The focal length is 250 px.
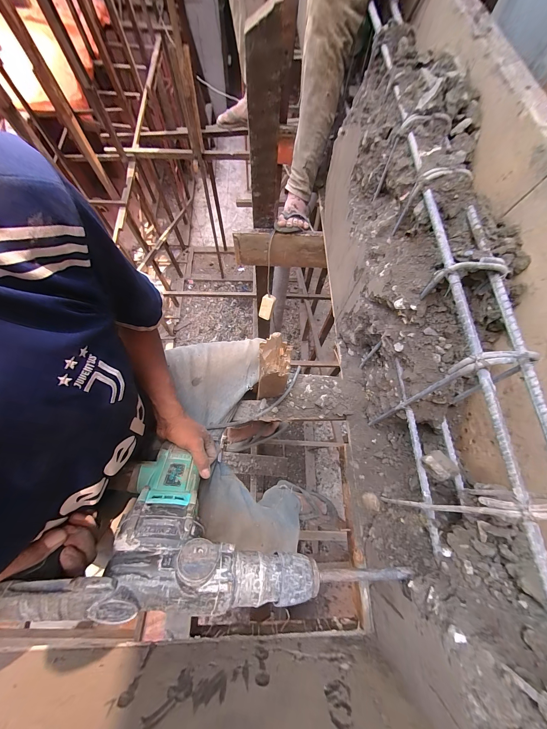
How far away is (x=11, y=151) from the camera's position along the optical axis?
0.152 meters

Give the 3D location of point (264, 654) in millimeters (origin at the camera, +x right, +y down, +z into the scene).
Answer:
(-15, 500, 422)

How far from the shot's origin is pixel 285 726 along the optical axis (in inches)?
12.22

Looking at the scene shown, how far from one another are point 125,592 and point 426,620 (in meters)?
0.367

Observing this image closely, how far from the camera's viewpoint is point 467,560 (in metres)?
0.341

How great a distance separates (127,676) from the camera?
1.254 ft

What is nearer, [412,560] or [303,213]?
[412,560]

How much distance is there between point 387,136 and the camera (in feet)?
1.520

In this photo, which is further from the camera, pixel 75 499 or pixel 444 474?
pixel 444 474

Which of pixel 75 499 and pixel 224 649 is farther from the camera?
pixel 224 649

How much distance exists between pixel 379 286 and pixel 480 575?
1.447ft

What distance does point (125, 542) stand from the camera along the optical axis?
0.295 meters

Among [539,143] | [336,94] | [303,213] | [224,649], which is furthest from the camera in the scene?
[303,213]

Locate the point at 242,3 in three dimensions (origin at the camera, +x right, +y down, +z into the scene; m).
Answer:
(-0.096, -1.099, 0.764)

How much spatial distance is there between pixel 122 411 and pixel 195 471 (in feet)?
0.615

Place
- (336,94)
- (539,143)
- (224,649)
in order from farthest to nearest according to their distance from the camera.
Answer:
(336,94) → (224,649) → (539,143)

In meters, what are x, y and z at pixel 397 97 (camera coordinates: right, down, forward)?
(0.222, -0.478, 0.448)

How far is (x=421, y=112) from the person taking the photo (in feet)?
1.295

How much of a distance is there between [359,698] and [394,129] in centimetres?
90.5

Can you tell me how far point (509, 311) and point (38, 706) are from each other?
2.689ft

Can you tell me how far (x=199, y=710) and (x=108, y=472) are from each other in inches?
13.87

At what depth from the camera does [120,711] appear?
333mm

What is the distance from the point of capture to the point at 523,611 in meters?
0.299
